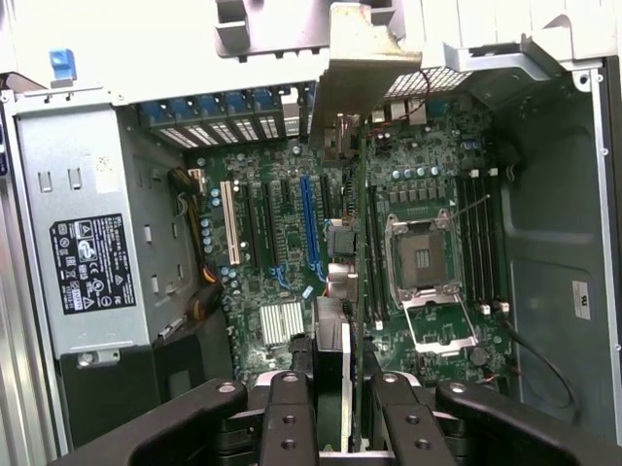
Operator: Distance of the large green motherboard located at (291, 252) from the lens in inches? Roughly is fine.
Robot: The large green motherboard located at (291, 252) sits about 16 inches away.
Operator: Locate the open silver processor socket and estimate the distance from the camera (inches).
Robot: (423, 258), 16 inches
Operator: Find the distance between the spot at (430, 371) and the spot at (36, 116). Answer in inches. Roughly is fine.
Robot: ~17 inches
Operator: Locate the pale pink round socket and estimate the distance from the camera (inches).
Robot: I can't find the pale pink round socket in this picture.
